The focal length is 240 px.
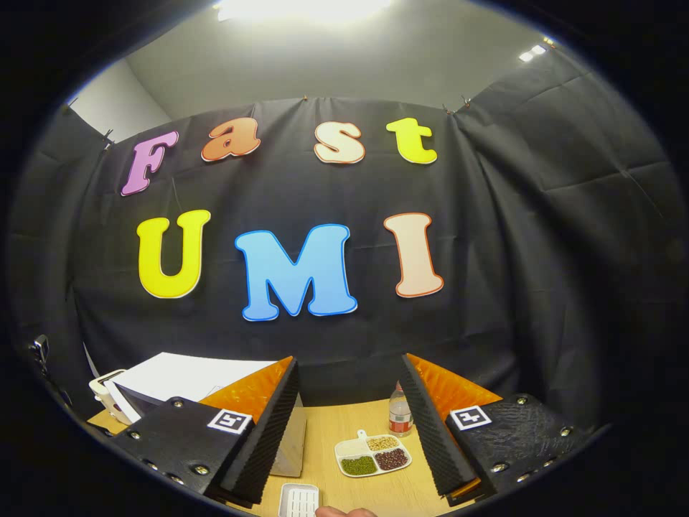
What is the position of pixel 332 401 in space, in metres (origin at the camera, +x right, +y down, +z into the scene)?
(-0.040, 0.536, 0.622)

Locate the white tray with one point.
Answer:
[299, 500]

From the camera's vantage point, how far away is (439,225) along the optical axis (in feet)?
2.430

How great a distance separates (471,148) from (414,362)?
994 mm

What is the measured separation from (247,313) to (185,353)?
11.81 inches

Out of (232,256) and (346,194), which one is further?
(346,194)

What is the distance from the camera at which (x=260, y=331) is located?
0.624m

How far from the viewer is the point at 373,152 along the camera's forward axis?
741mm

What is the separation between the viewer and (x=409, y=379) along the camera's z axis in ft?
0.379

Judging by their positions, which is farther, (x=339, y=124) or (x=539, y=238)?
(x=339, y=124)

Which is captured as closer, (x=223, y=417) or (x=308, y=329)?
(x=223, y=417)

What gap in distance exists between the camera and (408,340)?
681 mm

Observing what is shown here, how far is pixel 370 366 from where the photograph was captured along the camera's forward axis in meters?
0.656

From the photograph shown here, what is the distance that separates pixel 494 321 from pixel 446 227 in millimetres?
439

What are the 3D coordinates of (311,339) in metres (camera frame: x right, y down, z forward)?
(-0.098, 0.273, 0.644)

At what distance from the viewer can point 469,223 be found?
2.436ft

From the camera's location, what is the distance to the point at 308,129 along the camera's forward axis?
2.342ft

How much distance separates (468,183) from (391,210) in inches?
14.05
